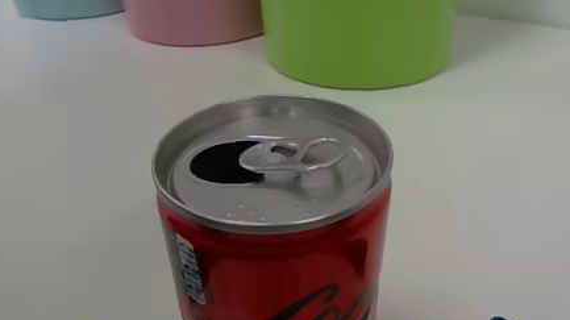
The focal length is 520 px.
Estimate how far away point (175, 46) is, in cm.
45.1
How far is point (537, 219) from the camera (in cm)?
25.2
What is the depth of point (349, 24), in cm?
34.5
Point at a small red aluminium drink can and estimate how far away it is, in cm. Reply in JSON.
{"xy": [275, 239], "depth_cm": 9.7}
